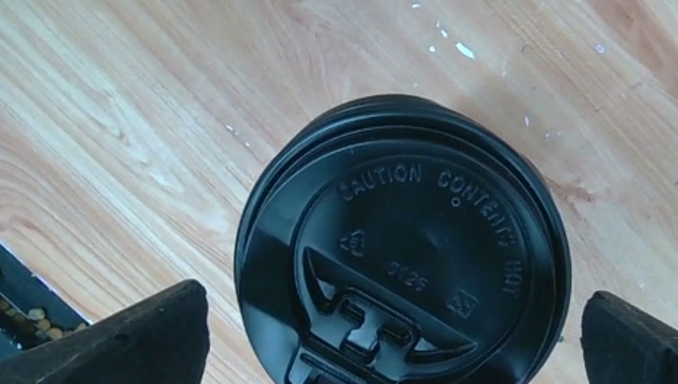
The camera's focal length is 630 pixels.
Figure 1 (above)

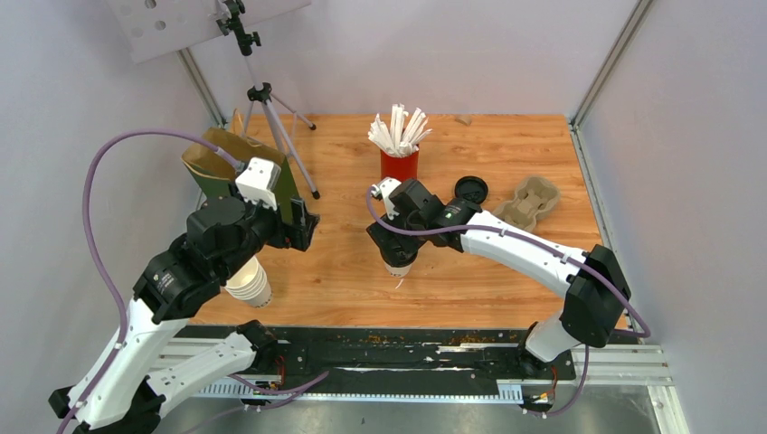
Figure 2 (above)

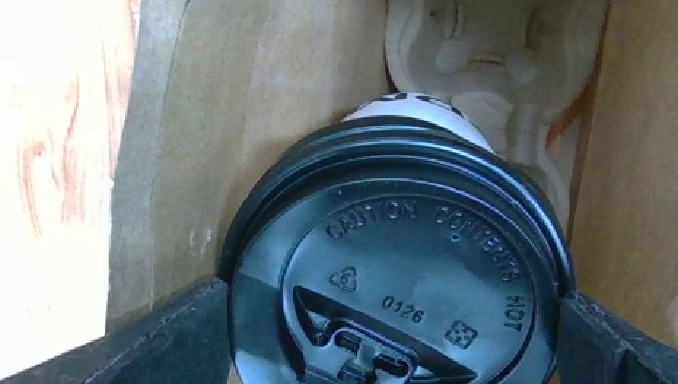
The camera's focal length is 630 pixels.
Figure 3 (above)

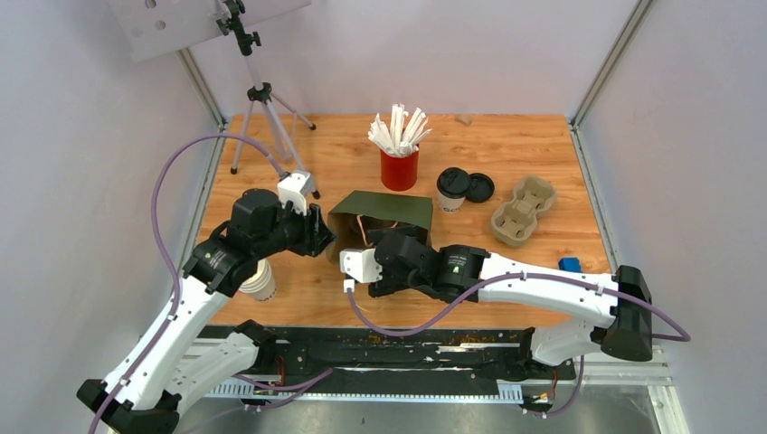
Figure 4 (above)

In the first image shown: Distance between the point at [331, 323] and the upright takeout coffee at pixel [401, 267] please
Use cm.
Looks like 2.3 cm.

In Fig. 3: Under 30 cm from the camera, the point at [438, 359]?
Yep.

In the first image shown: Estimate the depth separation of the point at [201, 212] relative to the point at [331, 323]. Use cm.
Looks like 13.1 cm.

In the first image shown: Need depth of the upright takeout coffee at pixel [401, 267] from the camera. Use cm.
About 15.3 cm from the camera.

